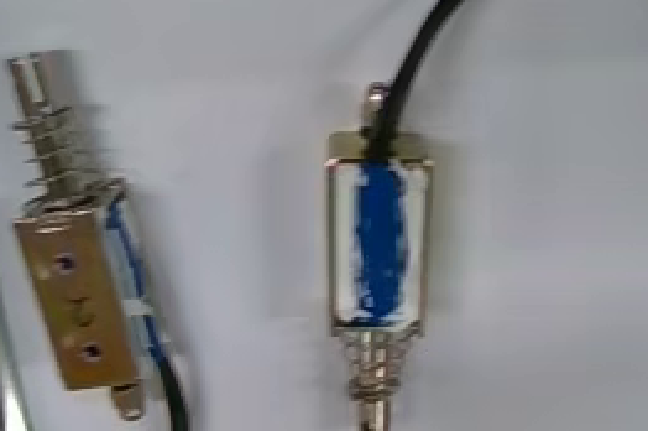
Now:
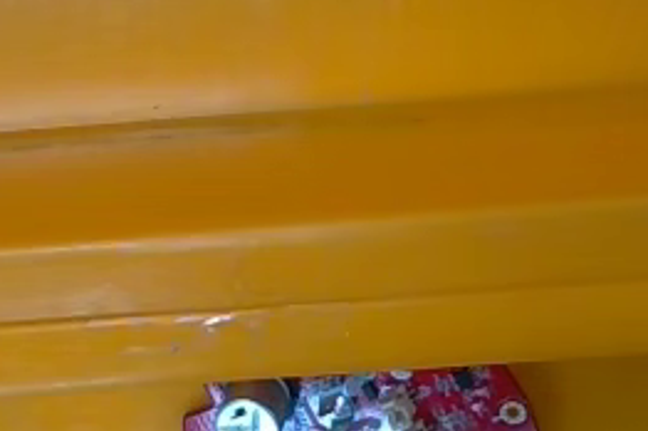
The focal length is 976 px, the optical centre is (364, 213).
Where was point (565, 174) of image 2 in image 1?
out of view
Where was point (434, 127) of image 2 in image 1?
out of view
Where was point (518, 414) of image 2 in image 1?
out of view
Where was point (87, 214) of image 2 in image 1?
out of view
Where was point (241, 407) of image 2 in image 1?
out of view
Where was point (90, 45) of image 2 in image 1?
out of view
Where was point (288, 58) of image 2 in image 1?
out of view
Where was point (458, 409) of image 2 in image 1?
out of view
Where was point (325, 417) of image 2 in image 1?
out of view
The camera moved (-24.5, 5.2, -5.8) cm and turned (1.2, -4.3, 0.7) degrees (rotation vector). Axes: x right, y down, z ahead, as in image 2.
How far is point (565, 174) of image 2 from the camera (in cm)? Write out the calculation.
Same point in image 1: out of view, so can't triangulate
Estimated depth ~ 18.2 cm
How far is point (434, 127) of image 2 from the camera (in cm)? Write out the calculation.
Same point in image 1: out of view, so can't triangulate
Estimated depth ~ 21.6 cm
